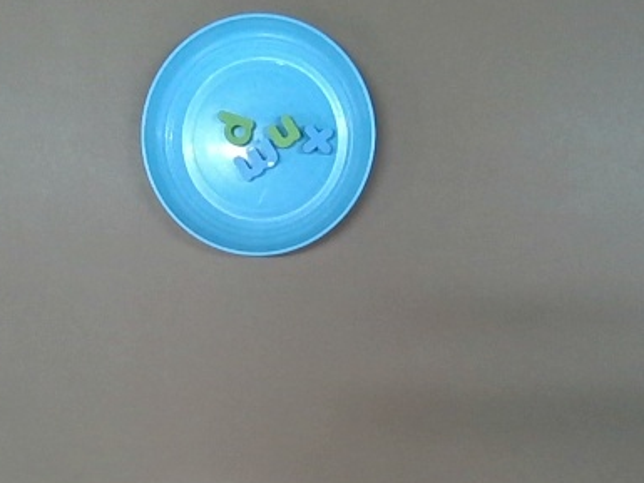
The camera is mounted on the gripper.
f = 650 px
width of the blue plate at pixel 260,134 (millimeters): 199
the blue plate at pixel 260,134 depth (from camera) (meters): 0.57
